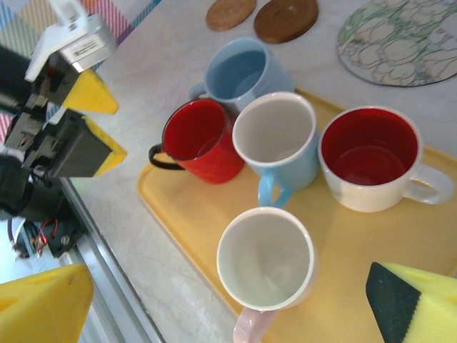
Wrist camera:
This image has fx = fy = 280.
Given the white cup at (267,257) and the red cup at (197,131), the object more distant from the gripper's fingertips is the red cup.
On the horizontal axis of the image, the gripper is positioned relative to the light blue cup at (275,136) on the left.
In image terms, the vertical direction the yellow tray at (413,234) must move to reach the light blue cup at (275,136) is up.
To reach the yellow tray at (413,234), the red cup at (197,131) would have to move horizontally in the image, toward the right.
